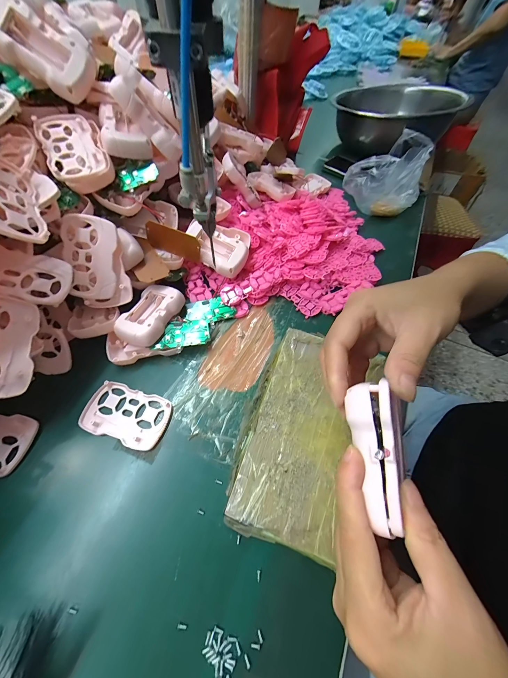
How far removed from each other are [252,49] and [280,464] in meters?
0.65

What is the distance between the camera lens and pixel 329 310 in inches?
13.76

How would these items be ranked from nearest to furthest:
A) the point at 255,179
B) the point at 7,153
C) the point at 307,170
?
the point at 7,153, the point at 255,179, the point at 307,170

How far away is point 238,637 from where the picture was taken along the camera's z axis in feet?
0.59

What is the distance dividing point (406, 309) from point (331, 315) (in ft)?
0.59

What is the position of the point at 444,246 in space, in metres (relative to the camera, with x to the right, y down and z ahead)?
(0.689, -0.335, 0.891)

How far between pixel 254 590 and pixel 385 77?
1677mm

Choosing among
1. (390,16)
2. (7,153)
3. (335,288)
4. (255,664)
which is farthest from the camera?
(390,16)

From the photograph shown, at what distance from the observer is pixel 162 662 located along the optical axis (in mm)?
174

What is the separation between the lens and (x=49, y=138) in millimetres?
272

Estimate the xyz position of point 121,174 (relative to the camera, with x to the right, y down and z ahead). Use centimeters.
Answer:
(-15.7, -19.4, 29.2)

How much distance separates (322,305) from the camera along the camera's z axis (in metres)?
0.35

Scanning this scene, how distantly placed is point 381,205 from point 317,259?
0.22 metres

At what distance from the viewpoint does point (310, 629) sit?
0.18m

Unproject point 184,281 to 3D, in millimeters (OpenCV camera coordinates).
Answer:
(-100, -82, 354)

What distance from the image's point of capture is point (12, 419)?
0.25 meters

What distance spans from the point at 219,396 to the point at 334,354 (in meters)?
0.15

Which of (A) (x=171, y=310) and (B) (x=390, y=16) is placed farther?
(B) (x=390, y=16)

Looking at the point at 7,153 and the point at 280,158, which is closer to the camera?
the point at 7,153

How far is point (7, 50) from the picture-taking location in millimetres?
244

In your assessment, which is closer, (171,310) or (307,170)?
(171,310)

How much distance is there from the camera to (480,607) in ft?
0.38

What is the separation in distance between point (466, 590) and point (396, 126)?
73.8 centimetres
